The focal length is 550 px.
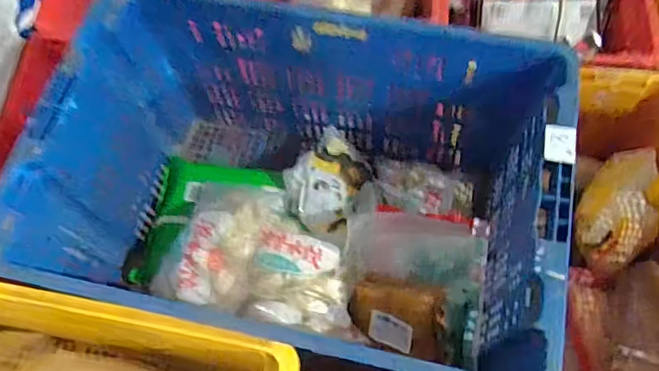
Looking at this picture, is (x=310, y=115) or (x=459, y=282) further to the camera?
(x=310, y=115)

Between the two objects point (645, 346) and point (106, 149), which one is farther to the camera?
point (645, 346)

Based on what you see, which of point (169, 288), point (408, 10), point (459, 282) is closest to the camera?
point (459, 282)

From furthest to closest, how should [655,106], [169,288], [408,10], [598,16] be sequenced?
[408,10] > [598,16] > [655,106] > [169,288]

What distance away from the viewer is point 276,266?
702 mm

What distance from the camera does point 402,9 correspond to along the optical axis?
4.101 ft

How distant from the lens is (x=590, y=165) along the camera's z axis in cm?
100.4

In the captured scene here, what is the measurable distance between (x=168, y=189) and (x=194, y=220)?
0.13 meters

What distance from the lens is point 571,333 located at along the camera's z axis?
36.04 inches

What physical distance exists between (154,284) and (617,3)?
1.01 m

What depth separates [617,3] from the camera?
3.556 ft

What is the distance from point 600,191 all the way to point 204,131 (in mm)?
690

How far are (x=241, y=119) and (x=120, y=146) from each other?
0.21 meters

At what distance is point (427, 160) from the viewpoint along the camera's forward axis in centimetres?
86.3

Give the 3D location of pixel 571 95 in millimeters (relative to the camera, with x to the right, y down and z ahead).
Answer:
(261, -97, 590)

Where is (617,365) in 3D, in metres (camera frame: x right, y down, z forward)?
(0.436, 0.274, 0.829)

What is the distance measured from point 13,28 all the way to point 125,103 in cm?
45.3

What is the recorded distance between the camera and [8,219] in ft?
1.91

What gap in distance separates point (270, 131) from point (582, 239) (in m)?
0.54

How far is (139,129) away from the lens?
80.6cm

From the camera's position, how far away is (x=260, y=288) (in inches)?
27.68

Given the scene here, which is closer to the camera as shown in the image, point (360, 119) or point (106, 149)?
point (106, 149)

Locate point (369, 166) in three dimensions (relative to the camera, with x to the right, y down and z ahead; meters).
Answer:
(0.060, -0.028, 0.815)
